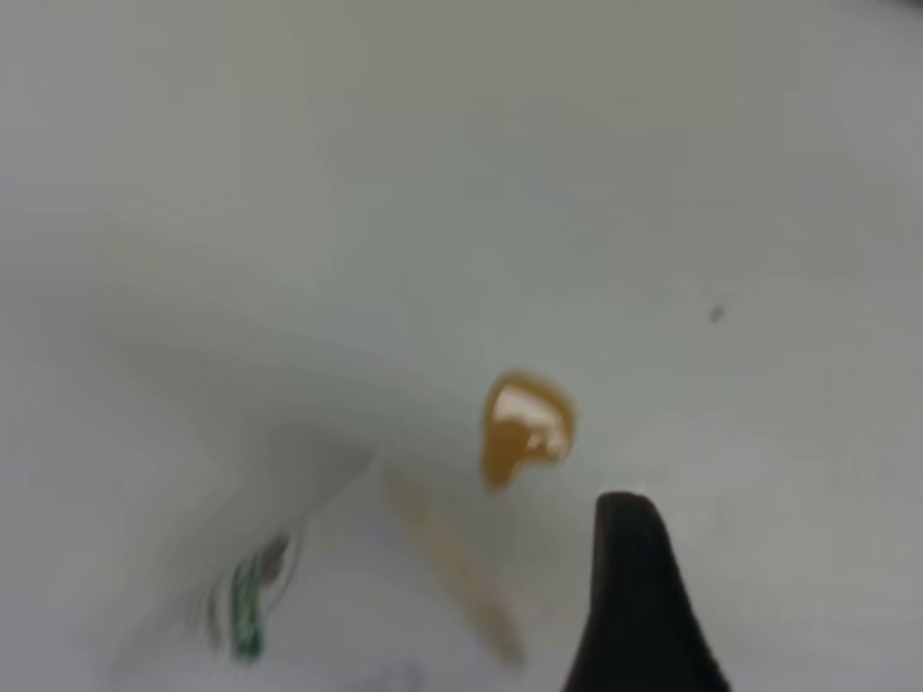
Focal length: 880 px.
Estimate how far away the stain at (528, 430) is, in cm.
35.8
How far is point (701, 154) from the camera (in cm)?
37.9
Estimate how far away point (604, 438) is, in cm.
36.4
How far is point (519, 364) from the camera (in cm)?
36.4
